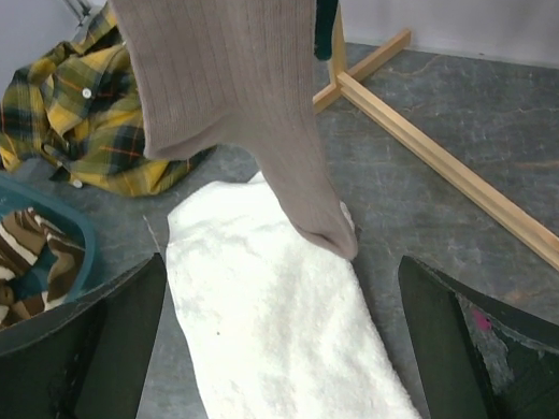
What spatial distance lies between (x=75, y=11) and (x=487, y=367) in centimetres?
103.1

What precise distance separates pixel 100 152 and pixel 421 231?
1.419 feet

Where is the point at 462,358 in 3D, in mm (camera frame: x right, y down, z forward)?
(43, 35, 96)

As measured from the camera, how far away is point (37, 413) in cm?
7.4

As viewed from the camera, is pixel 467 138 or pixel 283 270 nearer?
pixel 283 270

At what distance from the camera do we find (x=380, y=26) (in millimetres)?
643

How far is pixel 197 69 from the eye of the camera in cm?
17.4

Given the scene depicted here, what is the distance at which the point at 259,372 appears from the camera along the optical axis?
1.479 ft

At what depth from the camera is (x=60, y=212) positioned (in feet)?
1.784

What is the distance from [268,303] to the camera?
460mm

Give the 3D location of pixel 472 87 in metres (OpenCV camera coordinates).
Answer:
(0.271, -0.171, 0.580)

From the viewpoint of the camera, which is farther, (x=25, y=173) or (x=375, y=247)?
(x=25, y=173)

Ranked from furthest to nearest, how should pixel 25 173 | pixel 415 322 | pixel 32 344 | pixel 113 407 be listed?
pixel 25 173, pixel 415 322, pixel 113 407, pixel 32 344

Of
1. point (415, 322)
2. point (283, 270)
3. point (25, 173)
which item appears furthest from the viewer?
point (25, 173)

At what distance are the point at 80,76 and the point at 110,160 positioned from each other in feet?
0.461

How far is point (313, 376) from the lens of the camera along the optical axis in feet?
1.453

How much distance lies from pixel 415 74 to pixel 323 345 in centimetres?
40.8

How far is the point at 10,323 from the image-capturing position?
53.7 centimetres

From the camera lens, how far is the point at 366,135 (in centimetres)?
58.2

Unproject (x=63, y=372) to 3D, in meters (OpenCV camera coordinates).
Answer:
(-0.042, 0.032, 0.082)

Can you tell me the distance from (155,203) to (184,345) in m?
0.209

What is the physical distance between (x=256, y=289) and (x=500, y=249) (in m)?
0.284

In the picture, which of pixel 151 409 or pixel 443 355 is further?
pixel 151 409
